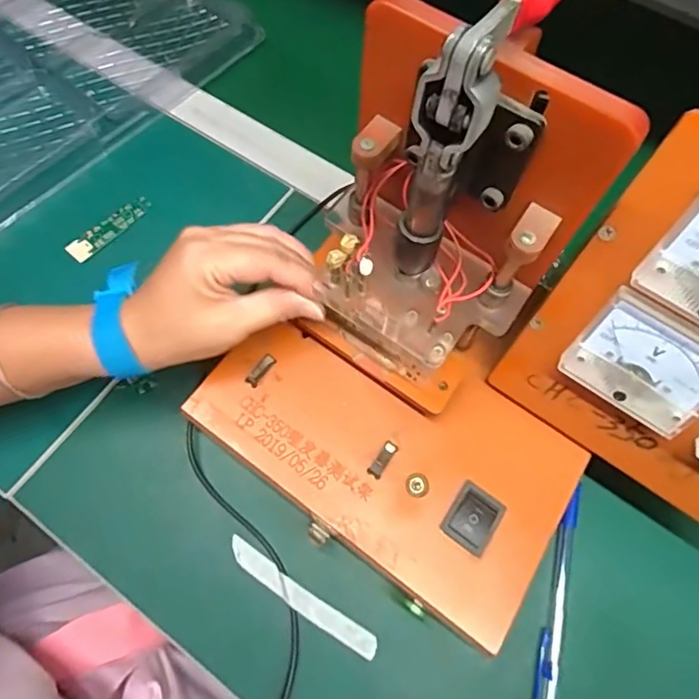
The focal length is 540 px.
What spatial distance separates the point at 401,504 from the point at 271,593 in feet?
0.332

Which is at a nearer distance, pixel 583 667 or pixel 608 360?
pixel 608 360

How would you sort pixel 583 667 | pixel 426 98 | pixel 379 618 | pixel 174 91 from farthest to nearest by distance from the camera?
pixel 174 91, pixel 583 667, pixel 379 618, pixel 426 98

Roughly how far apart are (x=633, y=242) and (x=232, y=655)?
317 mm

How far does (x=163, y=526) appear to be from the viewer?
36.7cm

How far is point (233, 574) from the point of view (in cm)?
35.8

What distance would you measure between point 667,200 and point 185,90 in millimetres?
434

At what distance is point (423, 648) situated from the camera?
35.2cm

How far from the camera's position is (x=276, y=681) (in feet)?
1.116

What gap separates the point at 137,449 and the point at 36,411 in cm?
7.8

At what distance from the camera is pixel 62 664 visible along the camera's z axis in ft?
1.161

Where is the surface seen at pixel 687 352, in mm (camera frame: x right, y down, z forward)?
(163, 0, 263)

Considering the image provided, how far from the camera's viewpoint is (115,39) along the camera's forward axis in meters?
0.505

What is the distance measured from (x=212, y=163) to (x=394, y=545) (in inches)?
13.30

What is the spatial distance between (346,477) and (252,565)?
0.088 m

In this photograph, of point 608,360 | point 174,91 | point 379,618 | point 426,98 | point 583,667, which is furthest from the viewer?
point 174,91

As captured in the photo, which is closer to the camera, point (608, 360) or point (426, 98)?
point (426, 98)

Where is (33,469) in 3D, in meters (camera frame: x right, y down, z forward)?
(-0.208, 0.076, 0.376)

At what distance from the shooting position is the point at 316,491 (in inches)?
12.82

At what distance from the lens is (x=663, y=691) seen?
1.327 ft

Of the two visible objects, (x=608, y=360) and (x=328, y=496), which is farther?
(x=328, y=496)

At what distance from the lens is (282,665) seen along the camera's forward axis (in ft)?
1.124

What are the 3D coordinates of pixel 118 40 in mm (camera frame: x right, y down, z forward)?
(-229, -307, 504)
